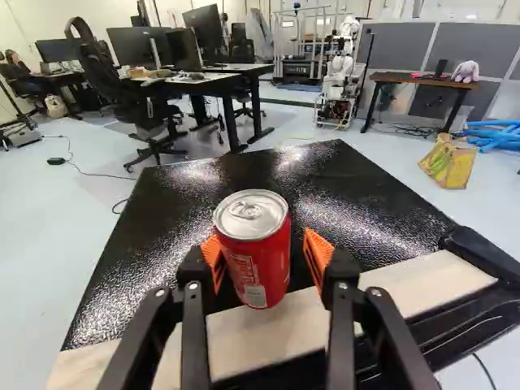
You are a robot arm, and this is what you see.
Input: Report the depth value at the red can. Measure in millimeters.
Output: 147 millimetres.
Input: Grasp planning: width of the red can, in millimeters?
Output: 53 millimetres.
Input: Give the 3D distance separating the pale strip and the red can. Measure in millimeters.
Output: 165 millimetres.
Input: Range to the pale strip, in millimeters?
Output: 196 millimetres.
